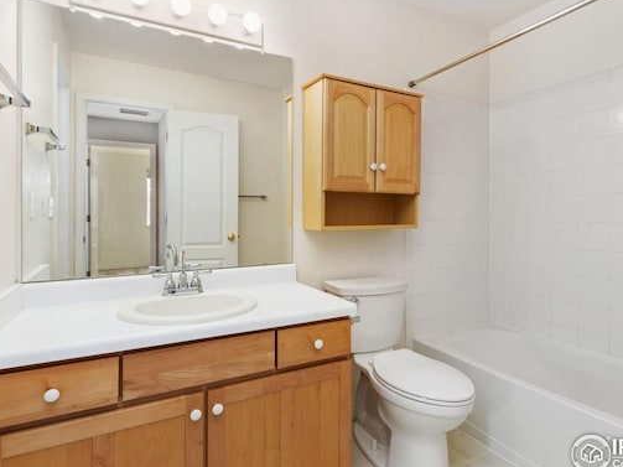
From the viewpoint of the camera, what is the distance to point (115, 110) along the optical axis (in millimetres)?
1537

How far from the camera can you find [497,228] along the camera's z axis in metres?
2.51

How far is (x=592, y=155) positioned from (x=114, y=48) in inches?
94.4

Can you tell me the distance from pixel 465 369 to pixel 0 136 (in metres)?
2.18

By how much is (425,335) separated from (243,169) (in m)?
1.50

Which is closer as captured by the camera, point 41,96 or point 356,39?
point 41,96

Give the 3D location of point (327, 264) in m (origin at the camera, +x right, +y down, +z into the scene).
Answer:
(0.09, 0.17, 2.00)

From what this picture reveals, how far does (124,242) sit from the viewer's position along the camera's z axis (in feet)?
5.09

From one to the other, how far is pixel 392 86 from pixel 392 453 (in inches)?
75.5

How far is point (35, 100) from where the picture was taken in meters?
1.43

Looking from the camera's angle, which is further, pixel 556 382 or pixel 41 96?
pixel 556 382

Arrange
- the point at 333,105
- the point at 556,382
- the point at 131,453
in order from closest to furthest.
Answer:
the point at 131,453
the point at 333,105
the point at 556,382

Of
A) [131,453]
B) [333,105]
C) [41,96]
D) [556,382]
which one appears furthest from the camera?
[556,382]

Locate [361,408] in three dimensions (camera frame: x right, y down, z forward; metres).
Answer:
(0.27, 0.95, 2.01)

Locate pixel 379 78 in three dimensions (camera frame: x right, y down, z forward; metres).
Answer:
(0.40, -0.89, 2.12)

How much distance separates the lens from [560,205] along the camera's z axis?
2.14 metres

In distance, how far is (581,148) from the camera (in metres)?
2.02

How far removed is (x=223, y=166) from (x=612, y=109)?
2.02 metres

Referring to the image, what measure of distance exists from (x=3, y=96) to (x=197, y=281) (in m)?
0.88

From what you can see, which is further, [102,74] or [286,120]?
[286,120]

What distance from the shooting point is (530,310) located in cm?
231

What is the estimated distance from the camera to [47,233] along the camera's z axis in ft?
4.75

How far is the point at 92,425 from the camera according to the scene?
1014 mm
